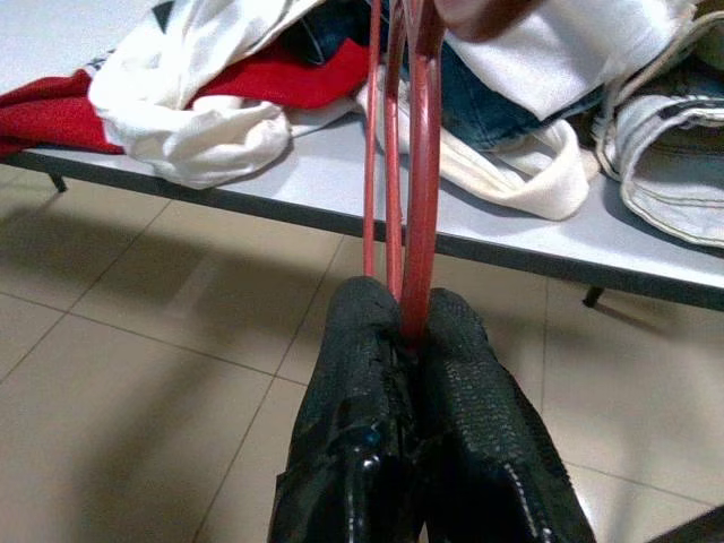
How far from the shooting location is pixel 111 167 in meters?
0.29

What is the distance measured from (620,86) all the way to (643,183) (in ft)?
0.18

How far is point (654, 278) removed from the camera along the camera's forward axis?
230 millimetres

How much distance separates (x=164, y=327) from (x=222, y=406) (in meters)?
0.24

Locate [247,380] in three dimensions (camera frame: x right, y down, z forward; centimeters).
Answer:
(-23.1, 21.9, 92.7)

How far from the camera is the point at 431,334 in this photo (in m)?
0.07

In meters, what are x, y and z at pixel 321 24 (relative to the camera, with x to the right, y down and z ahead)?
(-0.026, -0.160, 0.296)

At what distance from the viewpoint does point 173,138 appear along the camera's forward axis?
9.37 inches

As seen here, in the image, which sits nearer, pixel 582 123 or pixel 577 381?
pixel 582 123

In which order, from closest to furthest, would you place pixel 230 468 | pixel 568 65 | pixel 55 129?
pixel 568 65 → pixel 55 129 → pixel 230 468

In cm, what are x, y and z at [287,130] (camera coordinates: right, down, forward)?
(-4.7, -8.9, 29.1)

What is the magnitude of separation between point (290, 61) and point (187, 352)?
0.80 metres

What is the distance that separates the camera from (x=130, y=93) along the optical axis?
28.8cm

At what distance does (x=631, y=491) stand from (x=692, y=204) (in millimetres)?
742

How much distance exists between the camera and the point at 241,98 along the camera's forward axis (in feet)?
0.93

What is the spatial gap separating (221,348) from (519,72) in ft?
2.85

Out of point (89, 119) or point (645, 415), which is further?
point (645, 415)

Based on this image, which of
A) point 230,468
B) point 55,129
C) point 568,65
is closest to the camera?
point 568,65

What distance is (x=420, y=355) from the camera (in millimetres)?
73

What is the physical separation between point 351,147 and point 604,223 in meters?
0.16

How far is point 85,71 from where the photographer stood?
1.075 ft

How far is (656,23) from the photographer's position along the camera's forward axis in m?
0.22
